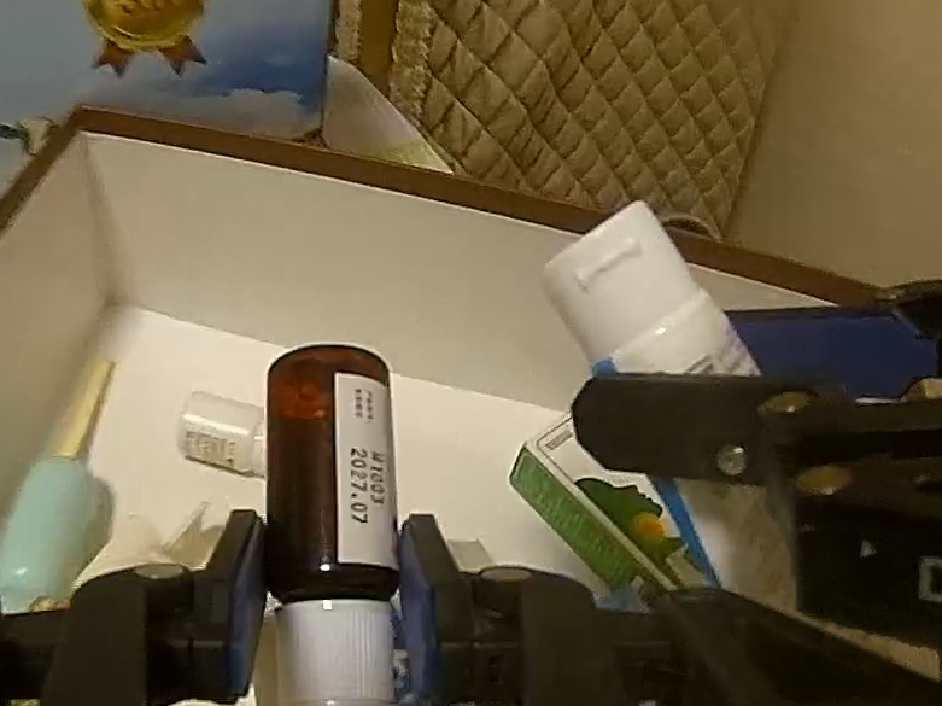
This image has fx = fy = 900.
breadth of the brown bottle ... 2 centimeters
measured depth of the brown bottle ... 15 centimeters
